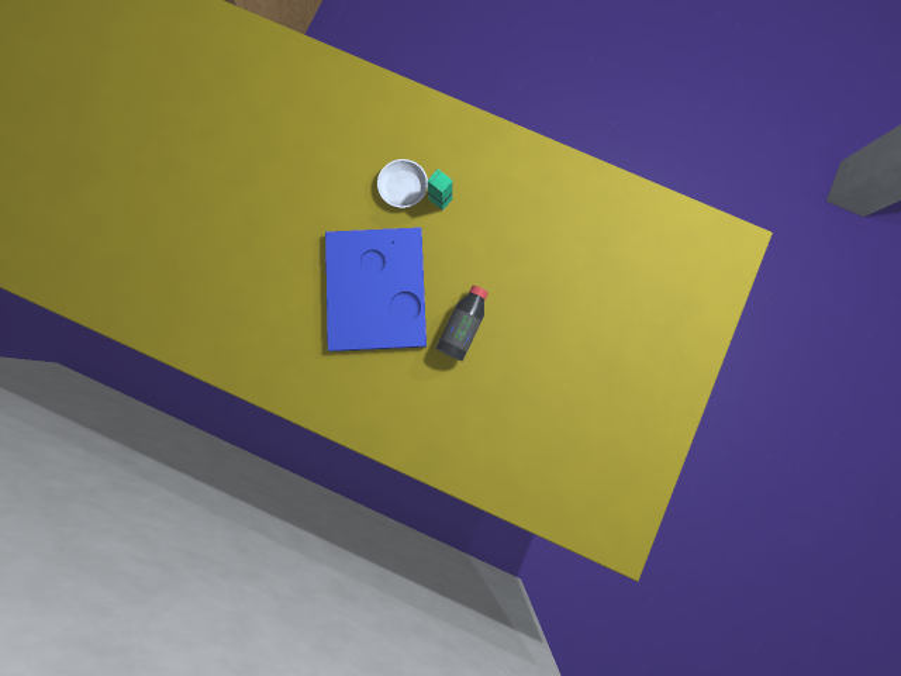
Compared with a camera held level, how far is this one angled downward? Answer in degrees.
83

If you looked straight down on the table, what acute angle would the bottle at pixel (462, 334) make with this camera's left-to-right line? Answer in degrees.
65

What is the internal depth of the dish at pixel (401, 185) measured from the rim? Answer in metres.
0.016

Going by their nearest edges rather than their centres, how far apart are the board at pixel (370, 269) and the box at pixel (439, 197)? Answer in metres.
0.051

